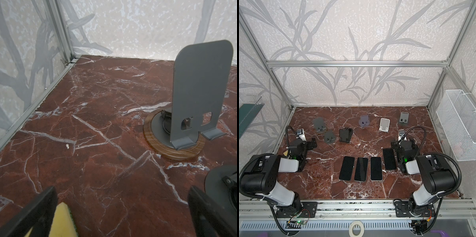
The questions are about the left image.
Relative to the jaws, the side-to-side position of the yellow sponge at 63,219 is 0.06 m to the left.
